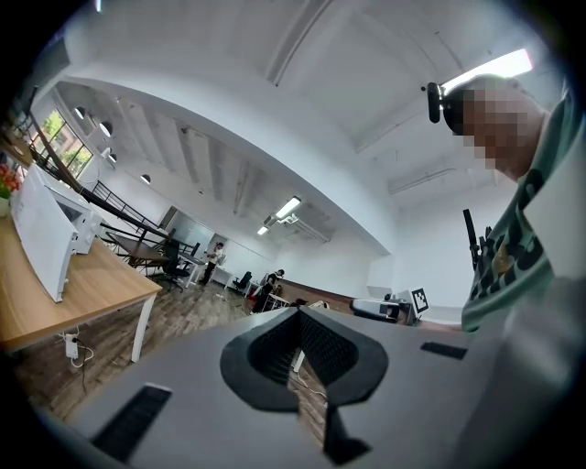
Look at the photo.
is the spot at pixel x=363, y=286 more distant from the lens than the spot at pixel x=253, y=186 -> Nope
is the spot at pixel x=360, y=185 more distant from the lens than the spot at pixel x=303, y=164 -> Yep
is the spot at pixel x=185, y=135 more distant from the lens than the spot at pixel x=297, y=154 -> Yep
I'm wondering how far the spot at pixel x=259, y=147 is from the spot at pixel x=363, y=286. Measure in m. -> 2.5
